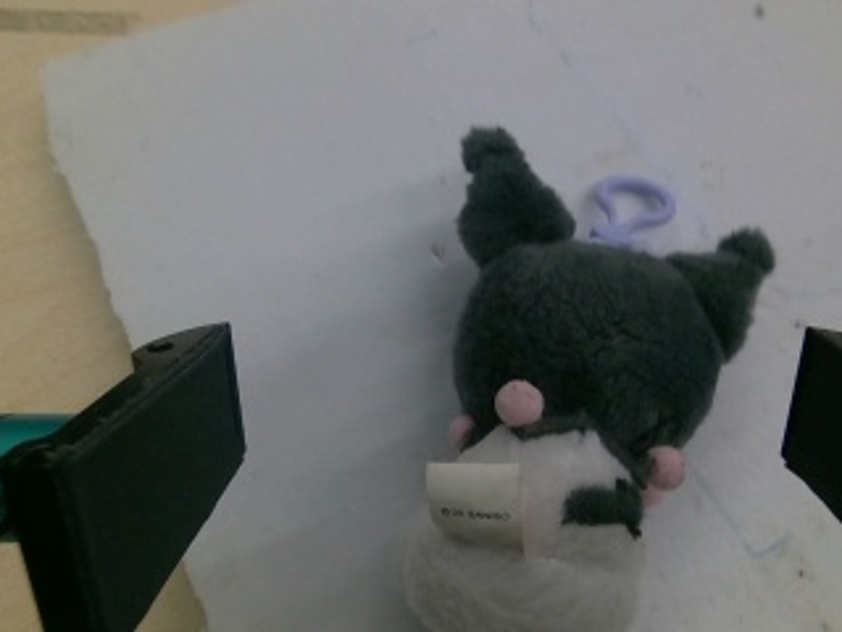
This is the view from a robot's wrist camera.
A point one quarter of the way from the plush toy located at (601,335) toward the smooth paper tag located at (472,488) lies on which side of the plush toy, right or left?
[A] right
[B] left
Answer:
B
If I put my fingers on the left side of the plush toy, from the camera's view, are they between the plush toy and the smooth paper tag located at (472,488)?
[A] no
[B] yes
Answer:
B
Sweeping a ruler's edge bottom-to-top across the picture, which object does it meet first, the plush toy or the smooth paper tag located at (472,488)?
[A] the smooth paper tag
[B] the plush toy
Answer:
A
